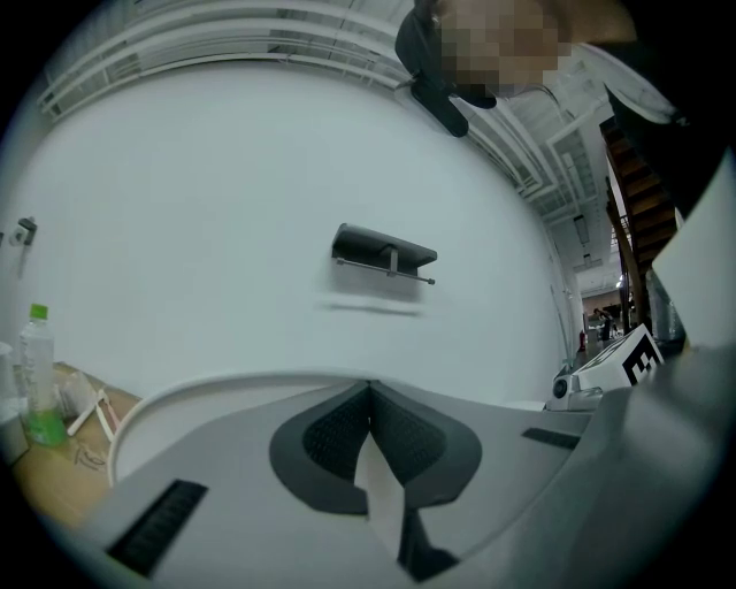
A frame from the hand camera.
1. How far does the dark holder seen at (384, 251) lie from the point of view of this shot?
441mm
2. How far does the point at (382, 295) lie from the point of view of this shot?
475mm
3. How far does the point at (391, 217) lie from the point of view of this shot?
547mm
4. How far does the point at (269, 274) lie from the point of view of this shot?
372mm
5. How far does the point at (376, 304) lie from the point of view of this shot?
463mm
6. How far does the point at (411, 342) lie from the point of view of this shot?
480mm
